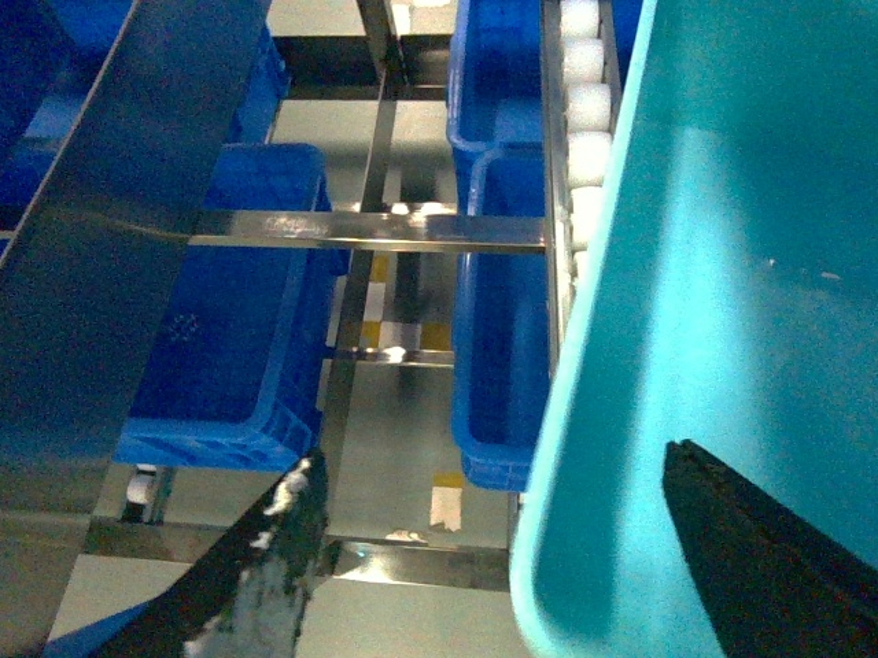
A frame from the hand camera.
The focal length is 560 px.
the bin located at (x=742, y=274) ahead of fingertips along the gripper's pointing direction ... 0.135 m
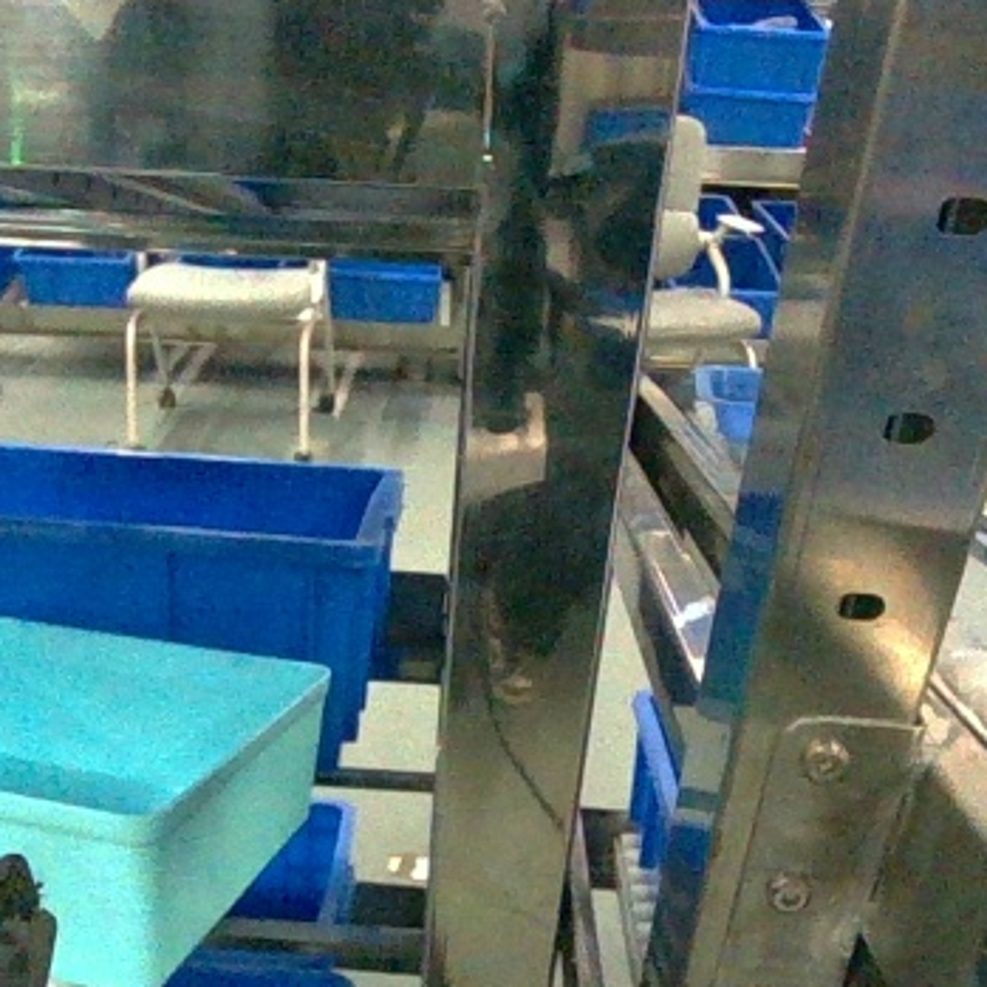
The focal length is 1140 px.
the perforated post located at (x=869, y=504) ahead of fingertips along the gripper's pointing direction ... 0.191 m
